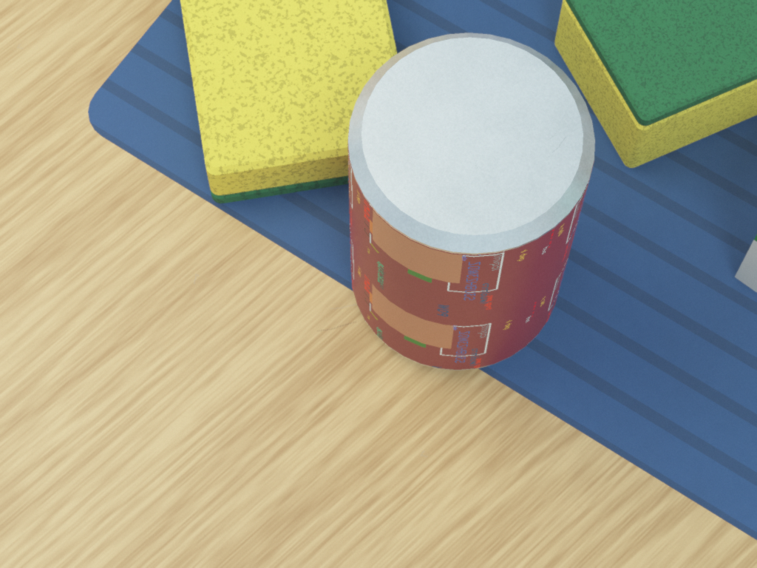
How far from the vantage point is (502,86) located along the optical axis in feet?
1.677

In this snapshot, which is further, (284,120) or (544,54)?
(544,54)

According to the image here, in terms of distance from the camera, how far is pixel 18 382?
591mm

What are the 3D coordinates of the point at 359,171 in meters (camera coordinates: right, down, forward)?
(-0.006, -0.033, 0.503)

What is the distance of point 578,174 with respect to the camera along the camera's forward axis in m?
0.501

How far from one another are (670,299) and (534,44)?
0.113m

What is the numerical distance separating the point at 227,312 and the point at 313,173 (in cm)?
5.8

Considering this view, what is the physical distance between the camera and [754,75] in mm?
594

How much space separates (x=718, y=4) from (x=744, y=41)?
0.017 metres

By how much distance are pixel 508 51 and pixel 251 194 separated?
13.5 centimetres

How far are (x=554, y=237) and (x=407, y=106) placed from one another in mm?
59

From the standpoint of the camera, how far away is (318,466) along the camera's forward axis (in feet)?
1.903

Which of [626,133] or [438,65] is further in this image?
[626,133]

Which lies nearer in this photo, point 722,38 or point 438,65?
point 438,65

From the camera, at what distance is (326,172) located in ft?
1.994

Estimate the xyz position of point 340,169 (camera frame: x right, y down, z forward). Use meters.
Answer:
(-0.014, -0.041, 0.608)

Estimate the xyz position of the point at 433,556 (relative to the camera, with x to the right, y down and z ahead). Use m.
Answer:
(0.018, 0.091, 0.568)

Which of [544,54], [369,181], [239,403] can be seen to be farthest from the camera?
[544,54]

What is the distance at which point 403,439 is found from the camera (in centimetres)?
58.4

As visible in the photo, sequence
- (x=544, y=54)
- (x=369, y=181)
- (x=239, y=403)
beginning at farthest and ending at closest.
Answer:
(x=544, y=54), (x=239, y=403), (x=369, y=181)

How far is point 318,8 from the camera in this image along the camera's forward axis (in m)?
0.618

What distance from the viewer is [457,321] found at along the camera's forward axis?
1.790 ft

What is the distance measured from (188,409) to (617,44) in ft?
0.646
